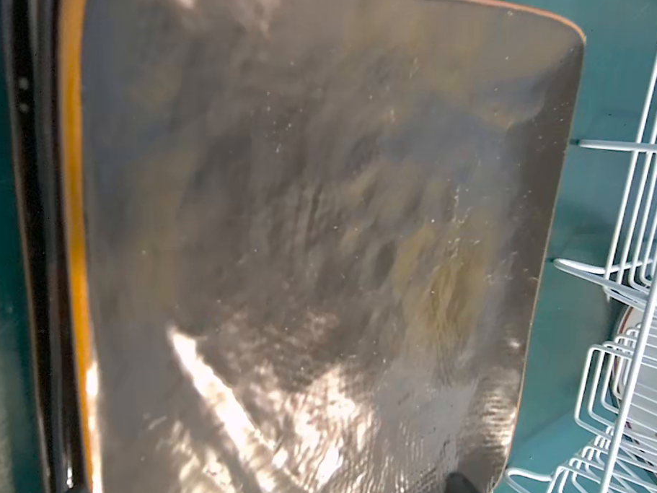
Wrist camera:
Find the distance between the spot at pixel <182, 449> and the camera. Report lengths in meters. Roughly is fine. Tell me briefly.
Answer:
The camera sees the spot at pixel <182, 449> at a depth of 0.13 meters.
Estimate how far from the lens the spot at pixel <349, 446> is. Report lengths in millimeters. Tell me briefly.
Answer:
The spot at pixel <349, 446> appears at a camera distance of 187 millimeters.
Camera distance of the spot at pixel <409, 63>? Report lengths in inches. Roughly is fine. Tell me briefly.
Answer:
The camera is separated from the spot at pixel <409, 63> by 6 inches.
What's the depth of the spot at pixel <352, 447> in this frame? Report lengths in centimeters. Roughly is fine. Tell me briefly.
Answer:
Looking through the camera, the spot at pixel <352, 447> is about 19 centimeters away.
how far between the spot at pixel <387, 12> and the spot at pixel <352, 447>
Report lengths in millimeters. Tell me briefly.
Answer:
The distance from the spot at pixel <387, 12> to the spot at pixel <352, 447> is 142 millimeters.
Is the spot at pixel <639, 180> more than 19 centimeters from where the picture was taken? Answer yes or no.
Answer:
Yes.
